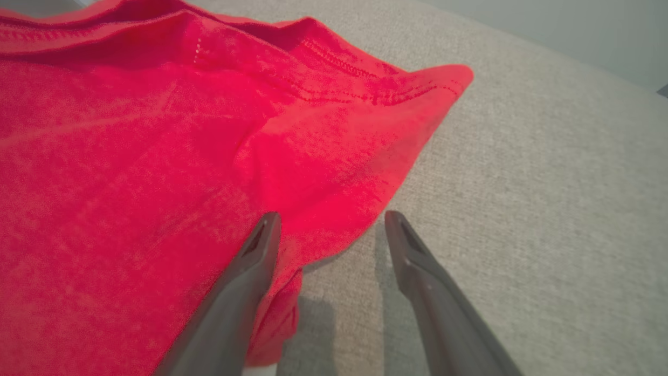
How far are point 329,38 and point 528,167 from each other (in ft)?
0.42

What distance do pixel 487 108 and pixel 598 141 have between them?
6.6 cm

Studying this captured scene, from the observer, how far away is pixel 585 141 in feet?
0.47

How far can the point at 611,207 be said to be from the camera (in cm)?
12.0

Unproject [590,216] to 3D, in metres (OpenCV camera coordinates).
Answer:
(0.120, 0.013, 0.117)

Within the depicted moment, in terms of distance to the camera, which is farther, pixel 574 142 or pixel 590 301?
pixel 574 142

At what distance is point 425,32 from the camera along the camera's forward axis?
18.4 centimetres

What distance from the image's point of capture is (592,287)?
10.1 cm

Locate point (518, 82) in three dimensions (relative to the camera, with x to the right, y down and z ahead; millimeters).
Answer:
(118, -68, 168)

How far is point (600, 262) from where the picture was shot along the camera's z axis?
0.11 meters

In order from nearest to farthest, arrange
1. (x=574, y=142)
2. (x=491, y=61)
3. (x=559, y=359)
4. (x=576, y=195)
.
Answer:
(x=559, y=359)
(x=576, y=195)
(x=574, y=142)
(x=491, y=61)

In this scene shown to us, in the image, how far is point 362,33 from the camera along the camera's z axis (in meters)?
0.17

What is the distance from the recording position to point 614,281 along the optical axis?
0.337ft

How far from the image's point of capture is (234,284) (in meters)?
0.07

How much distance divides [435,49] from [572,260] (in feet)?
0.48

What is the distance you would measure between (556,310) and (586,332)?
0.046 ft

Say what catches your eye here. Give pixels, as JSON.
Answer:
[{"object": "garment", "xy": [128, 171]}]

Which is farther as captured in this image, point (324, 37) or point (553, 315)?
point (324, 37)
